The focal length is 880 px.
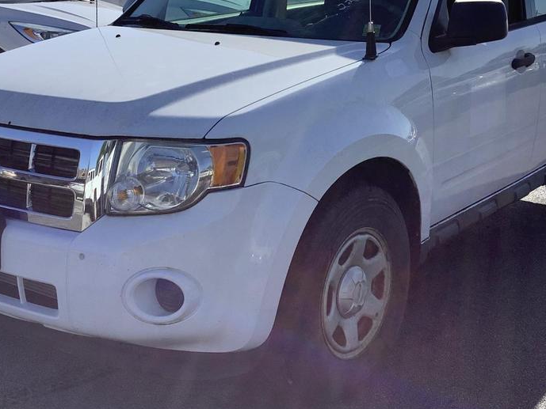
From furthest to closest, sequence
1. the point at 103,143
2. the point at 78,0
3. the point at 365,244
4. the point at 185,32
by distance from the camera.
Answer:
the point at 78,0 → the point at 185,32 → the point at 365,244 → the point at 103,143

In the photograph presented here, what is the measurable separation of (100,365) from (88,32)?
5.02 ft

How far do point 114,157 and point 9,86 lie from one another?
605mm

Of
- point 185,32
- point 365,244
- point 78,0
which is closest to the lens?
point 365,244

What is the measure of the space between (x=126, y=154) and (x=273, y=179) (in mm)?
463

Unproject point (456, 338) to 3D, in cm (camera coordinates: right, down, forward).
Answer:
(81, 59, 387)

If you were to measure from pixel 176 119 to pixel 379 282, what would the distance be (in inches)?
43.3

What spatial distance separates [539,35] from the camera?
14.1ft

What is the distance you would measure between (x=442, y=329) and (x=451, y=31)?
4.43 feet

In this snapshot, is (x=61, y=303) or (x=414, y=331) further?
(x=414, y=331)

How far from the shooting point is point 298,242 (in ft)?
9.30

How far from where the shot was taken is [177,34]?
386 cm

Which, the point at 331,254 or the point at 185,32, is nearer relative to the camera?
the point at 331,254

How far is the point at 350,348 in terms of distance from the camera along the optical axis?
128 inches

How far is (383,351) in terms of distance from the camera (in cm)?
347

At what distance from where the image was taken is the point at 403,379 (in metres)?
3.49

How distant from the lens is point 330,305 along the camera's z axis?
121 inches

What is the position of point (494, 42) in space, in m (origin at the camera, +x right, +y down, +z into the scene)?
(1.00, -0.73, 3.90)

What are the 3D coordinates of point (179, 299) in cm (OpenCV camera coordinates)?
(-29, 29, 270)

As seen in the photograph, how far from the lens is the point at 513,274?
4.67 m

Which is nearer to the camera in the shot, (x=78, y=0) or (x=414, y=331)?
(x=414, y=331)

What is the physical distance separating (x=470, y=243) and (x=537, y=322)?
119cm

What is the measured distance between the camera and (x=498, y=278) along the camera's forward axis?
4.60m
